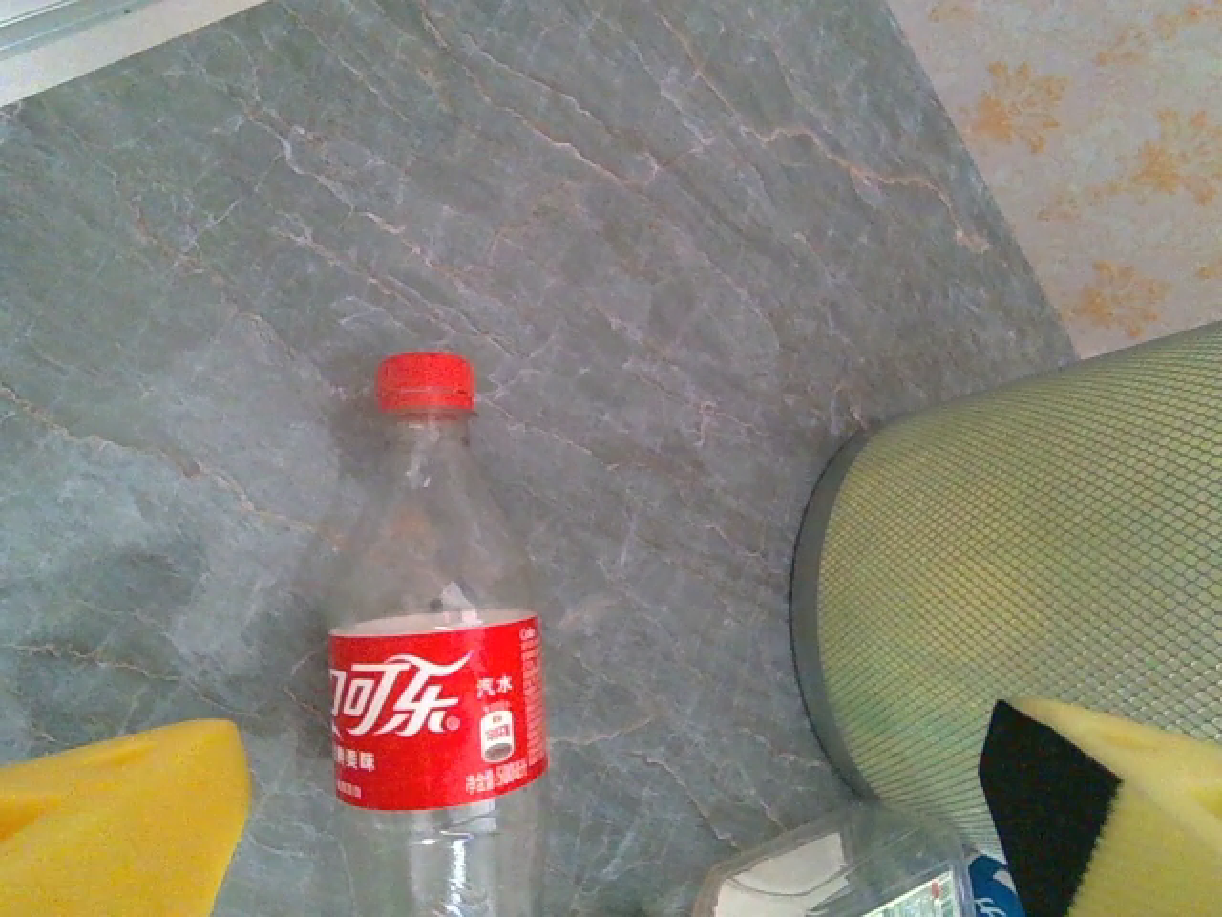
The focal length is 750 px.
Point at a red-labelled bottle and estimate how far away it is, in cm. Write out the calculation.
Pixel: (440, 725)
Endpoints: (330, 641), (538, 632)
Span in the image = √((538 - 330)² + (641 - 632)²) = 208 px
Real span ≈ 5.8 cm
Distance = focal length × real span / span in the image = 750 × 5.8 / 208 = 20.9 cm
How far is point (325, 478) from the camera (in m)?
0.25
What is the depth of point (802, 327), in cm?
37.6
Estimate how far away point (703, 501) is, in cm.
32.8
